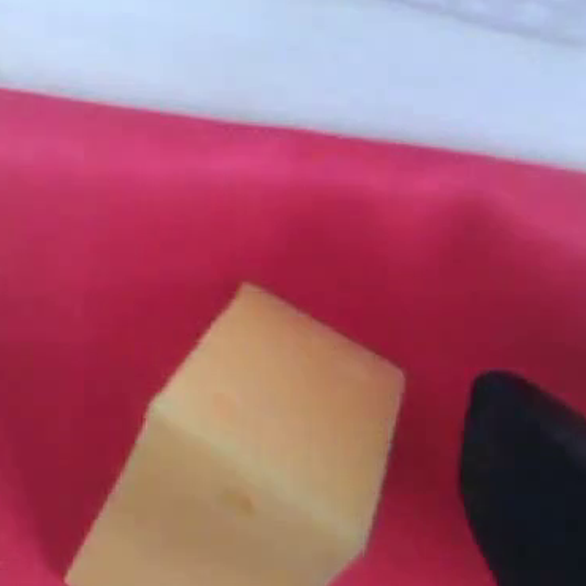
TCP advance needed to reach the red cloth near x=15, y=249: 37mm
the red cloth lateral offset from the jaws: 33mm left
